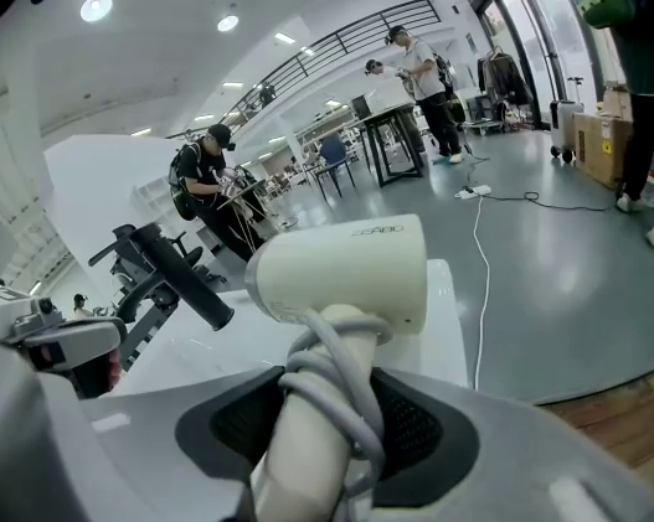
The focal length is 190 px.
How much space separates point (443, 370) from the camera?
0.09m

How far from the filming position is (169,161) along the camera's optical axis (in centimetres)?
287.8

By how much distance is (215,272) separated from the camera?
2392mm

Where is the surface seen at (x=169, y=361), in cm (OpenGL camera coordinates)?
(-30.4, -18.7, -26.5)

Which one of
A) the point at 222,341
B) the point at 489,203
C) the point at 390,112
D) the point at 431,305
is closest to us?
the point at 431,305

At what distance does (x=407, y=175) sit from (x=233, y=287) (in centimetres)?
213.7

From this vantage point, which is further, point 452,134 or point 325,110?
point 325,110

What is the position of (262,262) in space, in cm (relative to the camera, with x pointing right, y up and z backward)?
(-3.7, 0.0, -10.6)

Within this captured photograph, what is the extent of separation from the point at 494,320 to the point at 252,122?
21.646 feet

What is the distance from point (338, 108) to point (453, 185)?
5.37 m

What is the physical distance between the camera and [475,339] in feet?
1.49

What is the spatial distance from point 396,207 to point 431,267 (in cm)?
142.6

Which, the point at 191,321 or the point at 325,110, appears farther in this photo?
the point at 325,110

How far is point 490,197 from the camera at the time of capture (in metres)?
0.97

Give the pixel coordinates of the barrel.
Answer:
[341, 273]

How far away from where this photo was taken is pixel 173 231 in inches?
108.87

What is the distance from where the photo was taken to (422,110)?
68.54 inches

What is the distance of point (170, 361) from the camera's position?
10.43 inches
